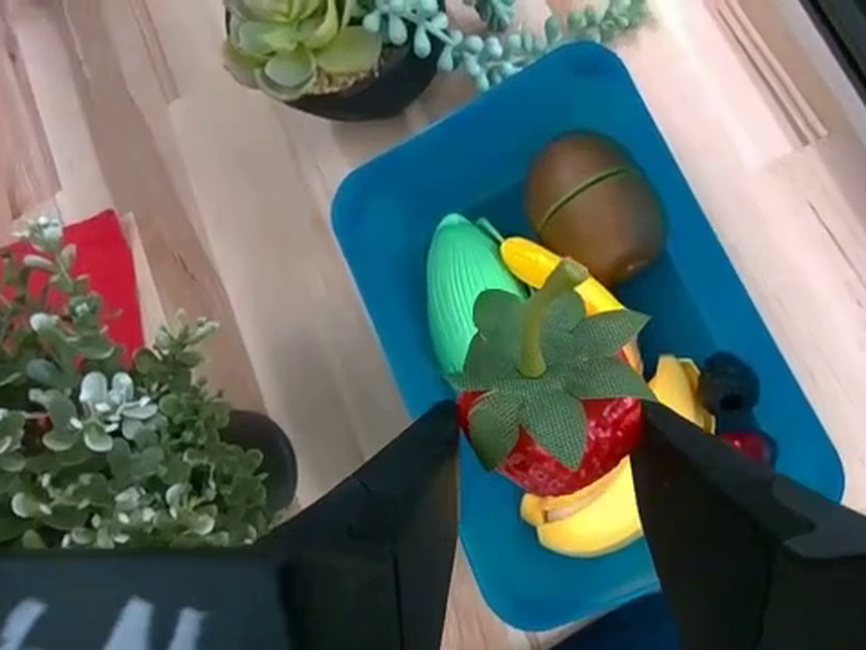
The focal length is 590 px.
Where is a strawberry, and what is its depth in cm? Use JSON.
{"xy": [552, 387], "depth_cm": 9.6}
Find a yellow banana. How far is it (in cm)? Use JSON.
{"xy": [529, 260], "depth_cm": 23.8}
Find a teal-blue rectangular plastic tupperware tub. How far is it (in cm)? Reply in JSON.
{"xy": [453, 170], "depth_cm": 25.1}
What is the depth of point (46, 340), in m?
0.155
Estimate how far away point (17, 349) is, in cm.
15.2
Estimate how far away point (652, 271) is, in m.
0.260
